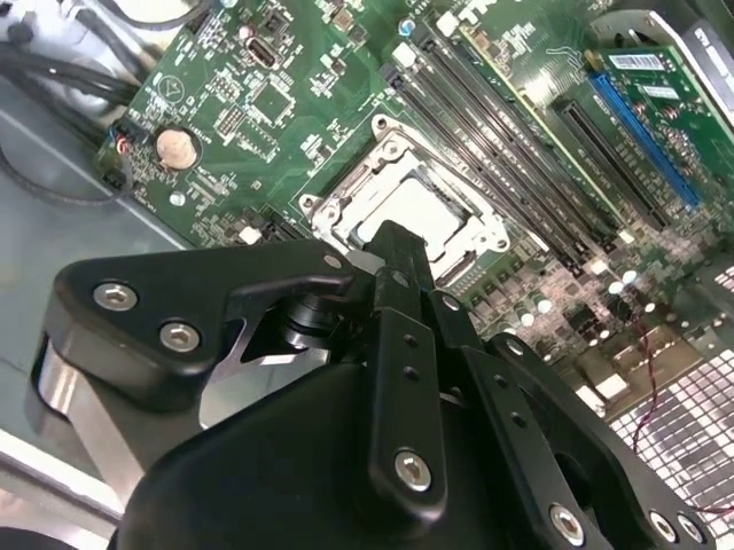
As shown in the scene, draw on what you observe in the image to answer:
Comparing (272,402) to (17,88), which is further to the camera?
(17,88)

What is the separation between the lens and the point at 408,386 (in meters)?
0.08

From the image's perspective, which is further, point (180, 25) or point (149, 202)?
point (149, 202)

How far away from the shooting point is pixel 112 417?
0.07 meters

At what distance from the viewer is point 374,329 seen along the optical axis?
9.5 centimetres

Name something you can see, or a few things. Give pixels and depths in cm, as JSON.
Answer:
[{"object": "socket", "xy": [460, 246], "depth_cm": 25.0}, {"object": "round coin battery", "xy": [174, 146], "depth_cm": 22.7}, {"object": "chip", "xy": [419, 212], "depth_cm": 24.0}]

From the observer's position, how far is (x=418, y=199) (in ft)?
0.78

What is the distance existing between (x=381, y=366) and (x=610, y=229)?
21.6 cm

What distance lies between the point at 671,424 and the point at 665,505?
20.0 cm

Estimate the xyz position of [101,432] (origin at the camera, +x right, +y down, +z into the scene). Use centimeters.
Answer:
(-3.9, 2.4, 6.7)

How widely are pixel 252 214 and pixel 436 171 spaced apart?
100 millimetres

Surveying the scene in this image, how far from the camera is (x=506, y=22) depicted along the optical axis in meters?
0.21

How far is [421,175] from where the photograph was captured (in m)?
0.24

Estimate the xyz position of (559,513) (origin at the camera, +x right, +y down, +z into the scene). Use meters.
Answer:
(0.029, 0.036, 0.066)

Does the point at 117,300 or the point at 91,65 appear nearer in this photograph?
the point at 117,300

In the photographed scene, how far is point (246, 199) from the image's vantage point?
0.25m

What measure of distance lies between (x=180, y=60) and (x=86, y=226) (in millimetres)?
91

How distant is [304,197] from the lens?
0.801 feet
